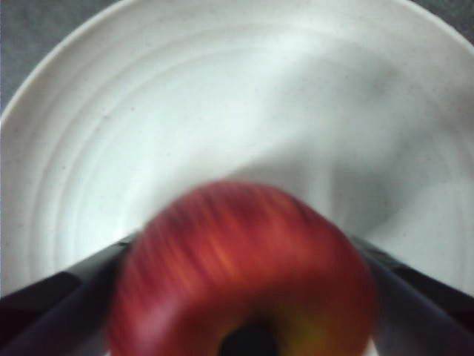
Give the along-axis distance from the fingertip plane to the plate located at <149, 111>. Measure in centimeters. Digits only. 0.6
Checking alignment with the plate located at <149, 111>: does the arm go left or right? left
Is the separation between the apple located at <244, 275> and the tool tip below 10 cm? Yes.
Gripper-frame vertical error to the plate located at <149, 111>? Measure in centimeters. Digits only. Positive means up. 5.1
